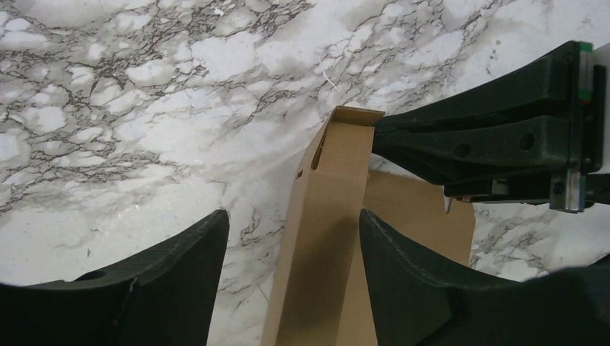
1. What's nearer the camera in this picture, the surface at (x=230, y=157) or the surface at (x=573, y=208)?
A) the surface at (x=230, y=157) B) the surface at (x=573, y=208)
B)
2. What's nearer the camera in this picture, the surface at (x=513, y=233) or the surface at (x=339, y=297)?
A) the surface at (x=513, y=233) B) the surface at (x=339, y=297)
B)
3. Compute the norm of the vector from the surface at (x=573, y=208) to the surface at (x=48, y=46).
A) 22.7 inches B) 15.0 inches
B)
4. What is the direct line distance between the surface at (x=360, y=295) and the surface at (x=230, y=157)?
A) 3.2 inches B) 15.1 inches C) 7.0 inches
C)
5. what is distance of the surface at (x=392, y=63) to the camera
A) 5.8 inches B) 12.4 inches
B)
